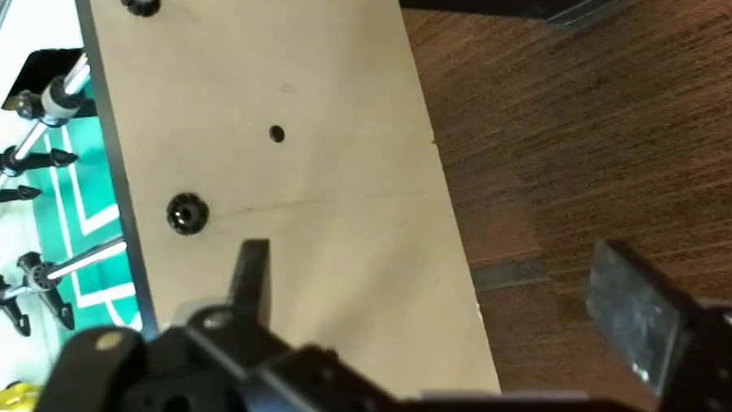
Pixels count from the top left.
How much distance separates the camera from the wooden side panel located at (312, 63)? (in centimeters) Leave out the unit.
48.8
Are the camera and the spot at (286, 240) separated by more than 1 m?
no
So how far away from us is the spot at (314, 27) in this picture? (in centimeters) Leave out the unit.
49.9
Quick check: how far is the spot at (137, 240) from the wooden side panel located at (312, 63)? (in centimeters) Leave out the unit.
21.6
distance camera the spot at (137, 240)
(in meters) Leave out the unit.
0.353
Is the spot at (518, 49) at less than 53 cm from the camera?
no
